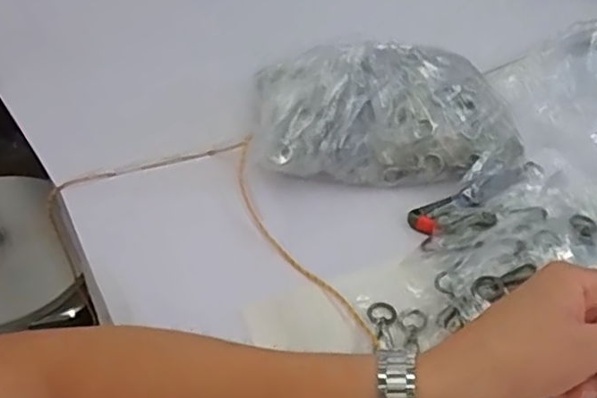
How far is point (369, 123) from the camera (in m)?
0.548
